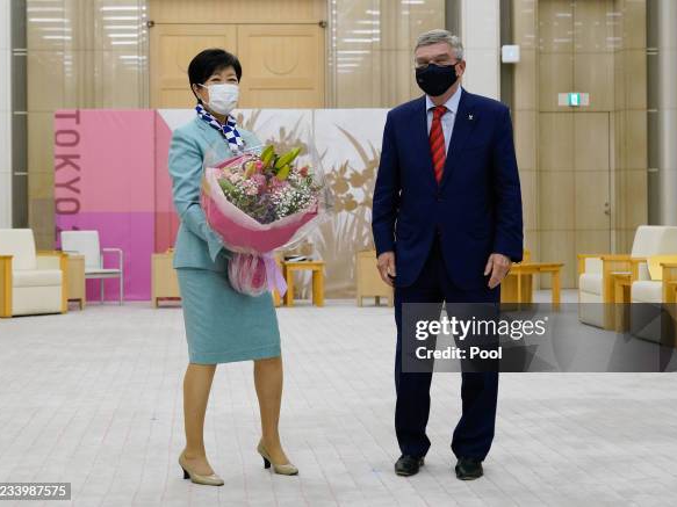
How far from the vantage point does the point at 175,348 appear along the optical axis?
29.8 feet

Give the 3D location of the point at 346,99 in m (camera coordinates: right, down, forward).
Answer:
(0.12, -2.34, 16.94)

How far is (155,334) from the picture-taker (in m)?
10.3

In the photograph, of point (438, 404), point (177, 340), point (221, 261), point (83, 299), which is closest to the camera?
point (221, 261)

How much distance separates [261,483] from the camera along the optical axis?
13.4ft

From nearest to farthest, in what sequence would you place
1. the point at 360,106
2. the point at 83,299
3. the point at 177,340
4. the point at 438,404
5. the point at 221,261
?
the point at 221,261 < the point at 438,404 < the point at 177,340 < the point at 83,299 < the point at 360,106

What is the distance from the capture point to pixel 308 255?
49.8ft

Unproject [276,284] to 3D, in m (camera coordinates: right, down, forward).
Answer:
(-0.22, 0.11, 3.99)

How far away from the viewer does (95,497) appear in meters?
3.89

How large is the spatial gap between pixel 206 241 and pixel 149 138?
1116 cm

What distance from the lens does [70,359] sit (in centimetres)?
841

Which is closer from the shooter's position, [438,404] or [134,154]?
[438,404]

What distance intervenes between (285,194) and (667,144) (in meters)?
14.2

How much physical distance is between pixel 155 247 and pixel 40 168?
9.38 feet

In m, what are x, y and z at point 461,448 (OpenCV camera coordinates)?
(0.46, 0.73, 4.18)

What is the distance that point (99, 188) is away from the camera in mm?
14787

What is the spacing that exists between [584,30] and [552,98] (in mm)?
1170

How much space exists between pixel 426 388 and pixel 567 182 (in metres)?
13.6

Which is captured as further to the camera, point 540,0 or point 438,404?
point 540,0

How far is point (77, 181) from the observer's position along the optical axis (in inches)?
580

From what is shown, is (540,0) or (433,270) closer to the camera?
(433,270)

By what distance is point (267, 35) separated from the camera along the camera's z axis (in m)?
17.3

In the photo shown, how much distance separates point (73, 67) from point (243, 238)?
44.4 ft
